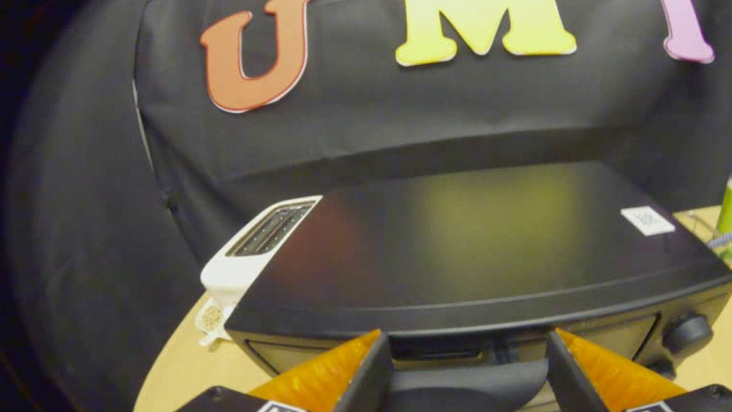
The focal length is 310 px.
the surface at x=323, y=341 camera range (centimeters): 15
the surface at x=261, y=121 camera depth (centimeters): 62
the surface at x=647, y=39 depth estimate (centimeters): 34
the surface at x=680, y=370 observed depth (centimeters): 14
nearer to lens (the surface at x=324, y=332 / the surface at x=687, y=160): surface at x=324, y=332
